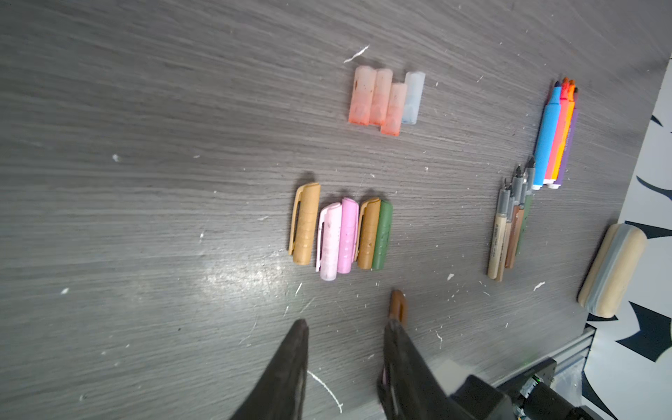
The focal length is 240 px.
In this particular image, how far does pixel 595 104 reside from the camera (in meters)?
0.36

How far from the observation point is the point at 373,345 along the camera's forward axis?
24.3cm

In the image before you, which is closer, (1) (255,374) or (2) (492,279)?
(1) (255,374)

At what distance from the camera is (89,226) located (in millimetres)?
127

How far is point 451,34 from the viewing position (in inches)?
8.19

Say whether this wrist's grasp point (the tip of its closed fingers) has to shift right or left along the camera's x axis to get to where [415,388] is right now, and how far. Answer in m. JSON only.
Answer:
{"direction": "right", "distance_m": 0.019}

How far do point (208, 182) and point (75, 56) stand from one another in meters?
0.08

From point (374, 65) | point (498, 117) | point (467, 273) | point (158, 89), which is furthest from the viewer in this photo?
point (467, 273)

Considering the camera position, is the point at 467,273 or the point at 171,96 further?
the point at 467,273

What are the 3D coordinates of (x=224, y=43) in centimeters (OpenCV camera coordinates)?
(-7.0, -8.6, 13.7)

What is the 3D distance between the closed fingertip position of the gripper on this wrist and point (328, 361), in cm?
15.6

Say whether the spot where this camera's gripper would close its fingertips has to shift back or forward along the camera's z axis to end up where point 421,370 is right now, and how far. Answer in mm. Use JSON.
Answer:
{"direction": "back", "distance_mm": 27}

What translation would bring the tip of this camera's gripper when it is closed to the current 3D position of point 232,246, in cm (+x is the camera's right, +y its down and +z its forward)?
(-7.6, -2.1, 6.7)

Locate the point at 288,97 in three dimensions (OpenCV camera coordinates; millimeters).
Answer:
(-38, -65, 158)

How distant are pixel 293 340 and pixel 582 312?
2.371 feet

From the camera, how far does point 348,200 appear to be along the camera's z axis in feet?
0.60

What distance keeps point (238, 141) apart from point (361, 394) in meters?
0.26

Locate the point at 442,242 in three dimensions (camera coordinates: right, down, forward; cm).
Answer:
(10.8, 4.3, 25.9)

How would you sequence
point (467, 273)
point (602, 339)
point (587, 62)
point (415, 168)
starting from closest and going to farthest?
point (415, 168), point (467, 273), point (587, 62), point (602, 339)

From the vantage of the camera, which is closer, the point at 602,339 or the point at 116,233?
the point at 116,233

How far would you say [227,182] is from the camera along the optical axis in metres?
0.15

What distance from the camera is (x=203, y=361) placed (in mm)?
168

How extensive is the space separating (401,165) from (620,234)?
1.823 feet

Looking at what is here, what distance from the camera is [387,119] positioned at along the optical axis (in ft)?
0.60

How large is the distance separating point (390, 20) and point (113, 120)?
188mm

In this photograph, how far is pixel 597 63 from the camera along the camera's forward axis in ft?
1.10

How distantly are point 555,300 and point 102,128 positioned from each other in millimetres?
641
